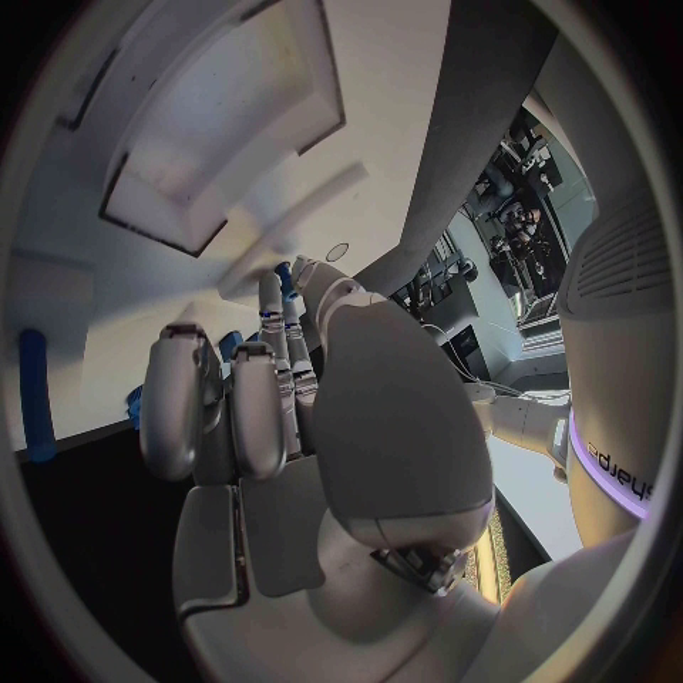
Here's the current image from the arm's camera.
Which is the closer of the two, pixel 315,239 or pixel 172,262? Pixel 172,262
